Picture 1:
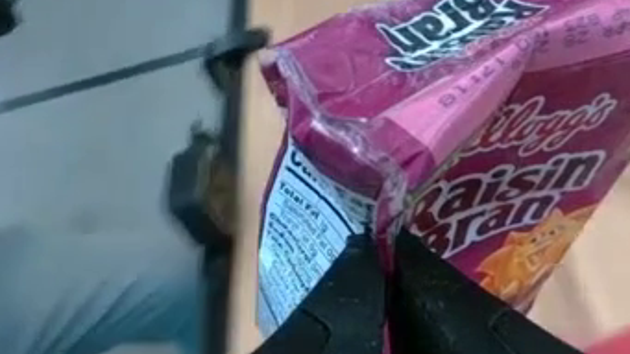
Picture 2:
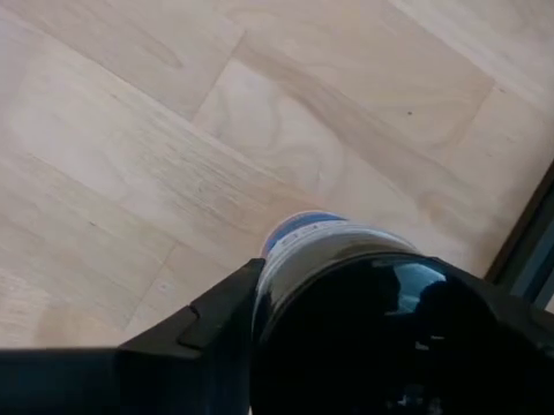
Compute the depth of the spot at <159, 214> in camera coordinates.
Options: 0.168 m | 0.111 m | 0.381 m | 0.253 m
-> 0.168 m
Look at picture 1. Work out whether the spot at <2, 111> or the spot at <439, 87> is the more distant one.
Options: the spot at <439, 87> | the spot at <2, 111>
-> the spot at <2, 111>
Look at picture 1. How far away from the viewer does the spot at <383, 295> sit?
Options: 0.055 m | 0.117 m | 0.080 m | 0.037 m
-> 0.080 m
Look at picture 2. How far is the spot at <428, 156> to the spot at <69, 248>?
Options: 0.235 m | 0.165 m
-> 0.165 m
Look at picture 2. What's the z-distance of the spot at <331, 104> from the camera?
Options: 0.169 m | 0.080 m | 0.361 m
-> 0.169 m
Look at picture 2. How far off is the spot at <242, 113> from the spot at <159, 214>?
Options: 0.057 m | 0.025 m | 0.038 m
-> 0.057 m
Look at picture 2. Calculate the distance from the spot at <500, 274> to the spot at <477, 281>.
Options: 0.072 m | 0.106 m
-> 0.106 m
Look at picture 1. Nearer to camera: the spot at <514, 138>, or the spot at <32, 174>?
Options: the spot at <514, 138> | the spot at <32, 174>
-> the spot at <514, 138>
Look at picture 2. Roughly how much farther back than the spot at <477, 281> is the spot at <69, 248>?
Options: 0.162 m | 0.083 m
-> 0.083 m
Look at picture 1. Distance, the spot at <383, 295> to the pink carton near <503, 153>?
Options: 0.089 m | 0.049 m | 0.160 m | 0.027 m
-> 0.049 m
